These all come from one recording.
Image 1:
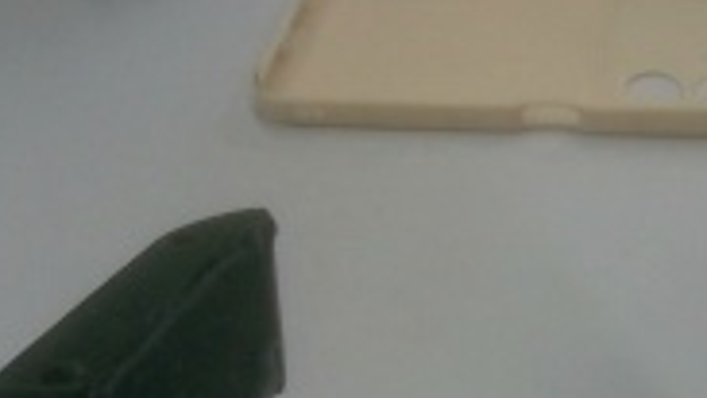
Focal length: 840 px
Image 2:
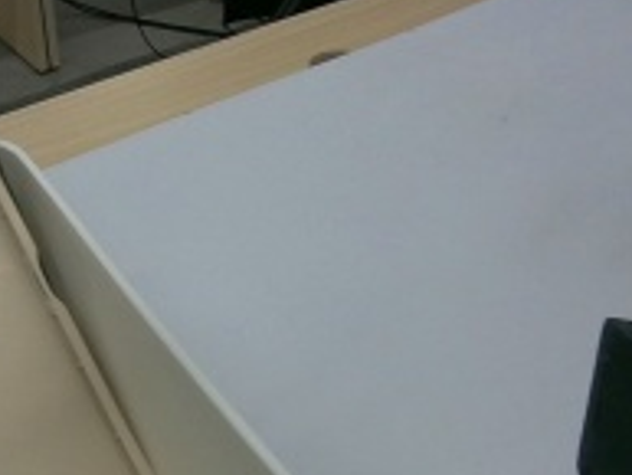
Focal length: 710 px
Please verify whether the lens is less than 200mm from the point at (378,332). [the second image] No
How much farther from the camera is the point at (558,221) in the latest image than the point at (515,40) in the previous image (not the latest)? 117mm
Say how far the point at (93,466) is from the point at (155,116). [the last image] About 299mm
